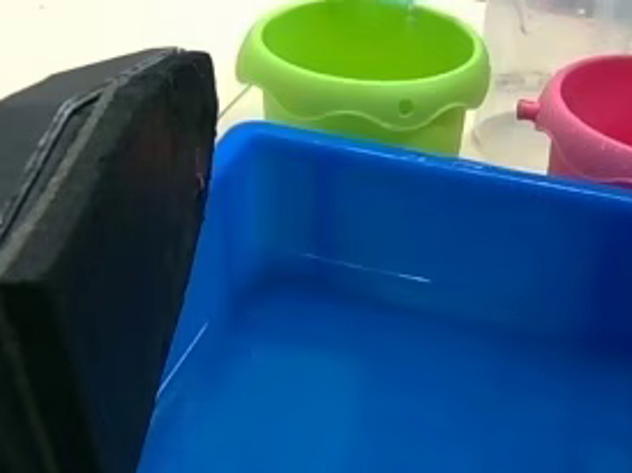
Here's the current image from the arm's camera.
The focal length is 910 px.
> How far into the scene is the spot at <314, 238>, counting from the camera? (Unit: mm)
364 mm
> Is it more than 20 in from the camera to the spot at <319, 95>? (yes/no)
no
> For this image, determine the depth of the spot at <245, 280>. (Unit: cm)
36.9 cm
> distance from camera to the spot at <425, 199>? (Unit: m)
0.342 m
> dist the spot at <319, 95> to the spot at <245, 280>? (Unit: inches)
3.1 in
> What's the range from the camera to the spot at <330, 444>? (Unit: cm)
30.9 cm
